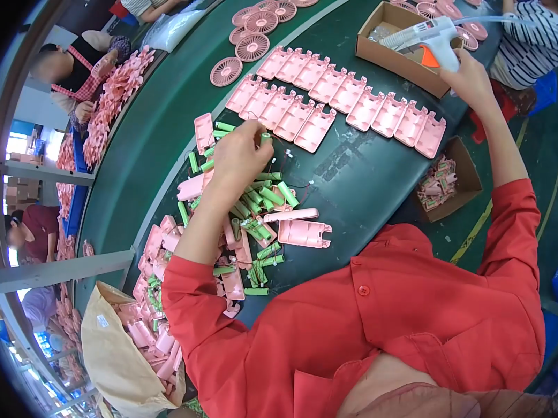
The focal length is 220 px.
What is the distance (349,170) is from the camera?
1.217ft

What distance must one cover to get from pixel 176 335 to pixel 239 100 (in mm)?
454

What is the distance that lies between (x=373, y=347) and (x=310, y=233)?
0.762ft

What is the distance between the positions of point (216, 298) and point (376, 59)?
0.529m

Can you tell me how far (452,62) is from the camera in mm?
210

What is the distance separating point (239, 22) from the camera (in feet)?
1.467

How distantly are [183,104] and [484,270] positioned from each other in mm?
752

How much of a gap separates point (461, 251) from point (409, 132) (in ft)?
3.484

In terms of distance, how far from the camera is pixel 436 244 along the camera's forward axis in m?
0.947

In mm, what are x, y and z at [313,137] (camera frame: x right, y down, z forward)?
(62, -133, 380)

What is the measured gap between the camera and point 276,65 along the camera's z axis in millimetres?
404

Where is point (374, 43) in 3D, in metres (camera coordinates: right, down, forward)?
(0.175, -0.323, 0.295)

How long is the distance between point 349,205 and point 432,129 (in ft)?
0.757

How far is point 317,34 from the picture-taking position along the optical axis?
388 mm

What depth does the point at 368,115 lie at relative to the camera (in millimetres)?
352

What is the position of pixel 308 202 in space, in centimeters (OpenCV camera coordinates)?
(5.3, -1.1, 38.8)

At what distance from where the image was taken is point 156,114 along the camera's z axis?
543mm

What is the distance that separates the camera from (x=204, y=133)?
0.446m
